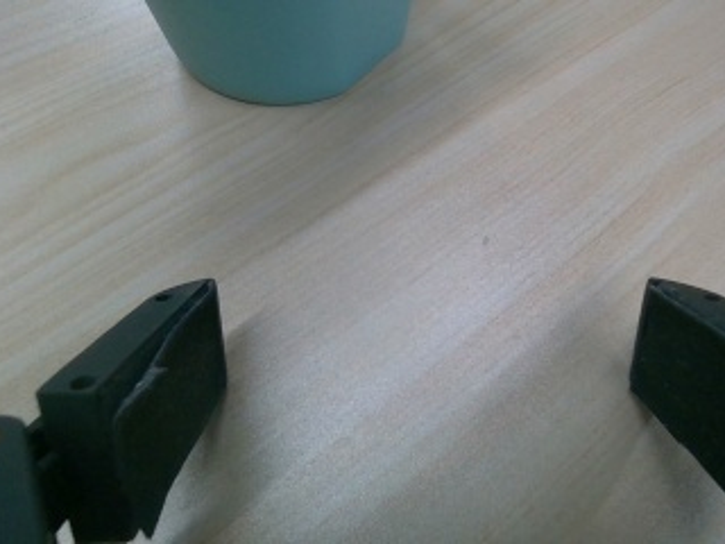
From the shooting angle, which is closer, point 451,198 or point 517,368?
point 517,368

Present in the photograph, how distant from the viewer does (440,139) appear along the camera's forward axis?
13.6cm

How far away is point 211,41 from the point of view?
12.7 cm

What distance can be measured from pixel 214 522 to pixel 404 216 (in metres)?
0.079

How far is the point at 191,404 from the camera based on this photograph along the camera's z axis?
0.259 feet

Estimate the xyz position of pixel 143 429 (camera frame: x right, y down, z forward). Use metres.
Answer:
(-0.029, 0.021, 0.065)

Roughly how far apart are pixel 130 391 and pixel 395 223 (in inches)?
2.99

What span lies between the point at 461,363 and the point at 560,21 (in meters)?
0.120

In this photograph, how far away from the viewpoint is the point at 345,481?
0.317 feet

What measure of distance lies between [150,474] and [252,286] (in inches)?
2.16

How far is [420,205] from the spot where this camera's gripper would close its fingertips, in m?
0.028

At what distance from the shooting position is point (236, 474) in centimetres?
9.8

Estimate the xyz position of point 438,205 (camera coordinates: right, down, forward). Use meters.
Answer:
(0.020, -0.017, 0.126)

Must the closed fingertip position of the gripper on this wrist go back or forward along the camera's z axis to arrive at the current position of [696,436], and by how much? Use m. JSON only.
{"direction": "back", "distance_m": 0.039}

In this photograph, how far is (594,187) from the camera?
0.127m

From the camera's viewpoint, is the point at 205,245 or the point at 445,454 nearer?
the point at 445,454

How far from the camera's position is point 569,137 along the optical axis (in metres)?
0.135

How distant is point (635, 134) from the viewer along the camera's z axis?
0.443 feet

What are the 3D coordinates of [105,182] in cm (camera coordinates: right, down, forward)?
(-6.7, -2.3, 13.1)

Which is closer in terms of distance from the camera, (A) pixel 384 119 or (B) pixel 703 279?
(B) pixel 703 279

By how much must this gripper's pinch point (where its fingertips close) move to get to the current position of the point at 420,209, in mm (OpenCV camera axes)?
(1, -23, 12)

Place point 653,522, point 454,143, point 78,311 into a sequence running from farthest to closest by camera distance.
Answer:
point 454,143 → point 78,311 → point 653,522

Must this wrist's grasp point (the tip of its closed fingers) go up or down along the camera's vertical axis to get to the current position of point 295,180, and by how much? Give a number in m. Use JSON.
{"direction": "up", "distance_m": 0.032}

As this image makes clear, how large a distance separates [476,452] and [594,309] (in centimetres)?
4.4

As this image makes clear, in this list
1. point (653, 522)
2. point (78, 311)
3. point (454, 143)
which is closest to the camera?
point (653, 522)

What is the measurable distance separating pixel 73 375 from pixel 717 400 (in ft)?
0.289

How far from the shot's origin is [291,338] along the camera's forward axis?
0.110 m
